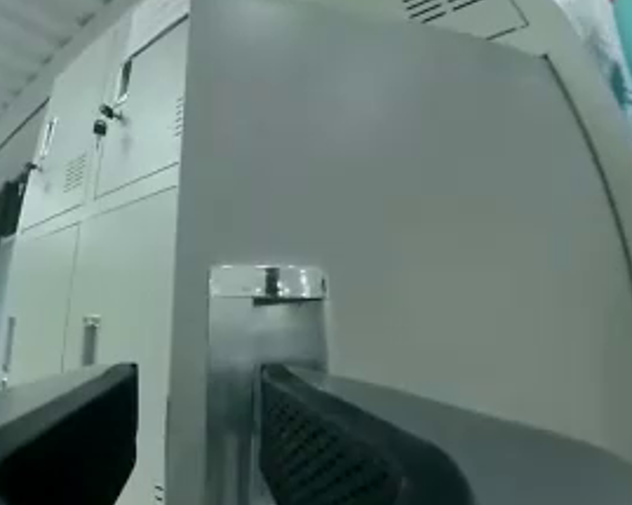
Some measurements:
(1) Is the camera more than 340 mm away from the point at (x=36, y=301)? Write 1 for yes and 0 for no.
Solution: 1
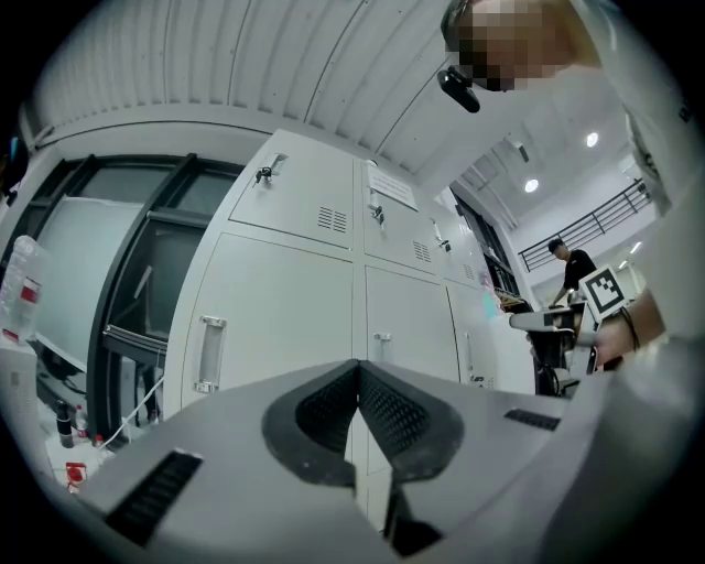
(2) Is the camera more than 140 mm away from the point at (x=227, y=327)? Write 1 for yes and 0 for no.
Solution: 1
